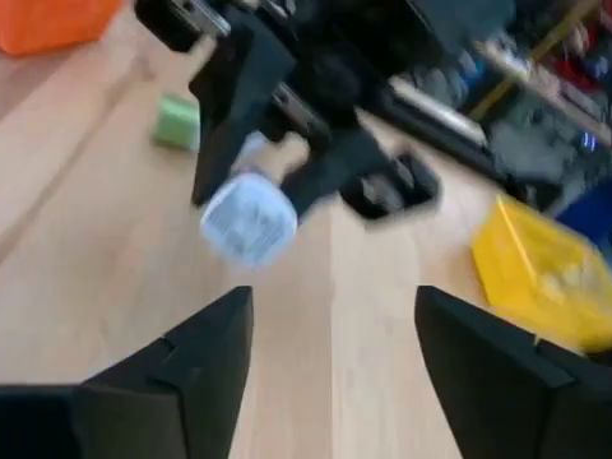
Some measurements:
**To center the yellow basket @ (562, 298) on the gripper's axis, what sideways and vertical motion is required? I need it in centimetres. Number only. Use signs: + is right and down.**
(22.0, 12.3)

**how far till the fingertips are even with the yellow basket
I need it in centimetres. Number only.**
21.5

